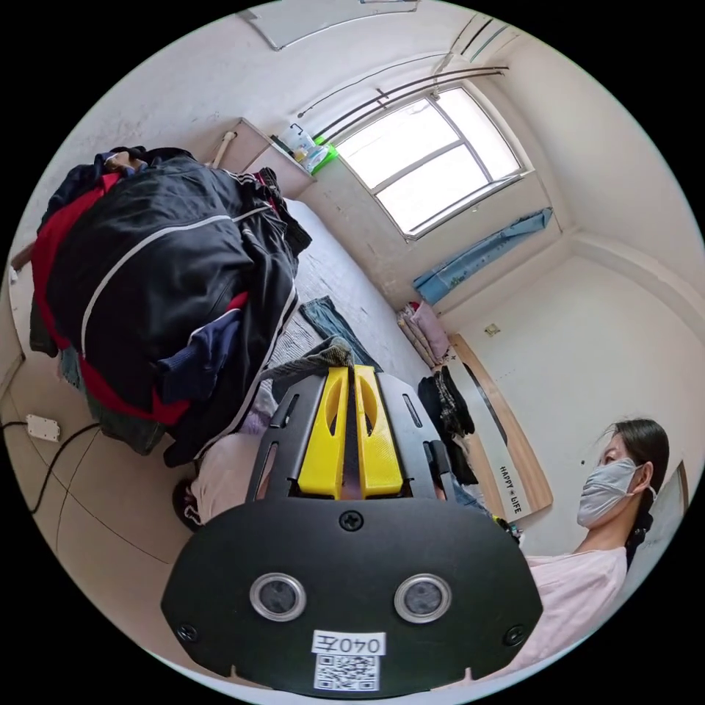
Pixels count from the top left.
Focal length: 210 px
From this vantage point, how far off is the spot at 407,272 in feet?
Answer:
7.4
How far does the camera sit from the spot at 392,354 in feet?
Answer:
4.4
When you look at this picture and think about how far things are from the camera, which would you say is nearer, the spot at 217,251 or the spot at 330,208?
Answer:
spot at 217,251
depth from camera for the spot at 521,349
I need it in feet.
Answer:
5.8
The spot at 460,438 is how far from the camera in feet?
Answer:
4.2
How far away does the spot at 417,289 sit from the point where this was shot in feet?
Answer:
7.6
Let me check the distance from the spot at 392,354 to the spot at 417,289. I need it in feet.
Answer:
4.4
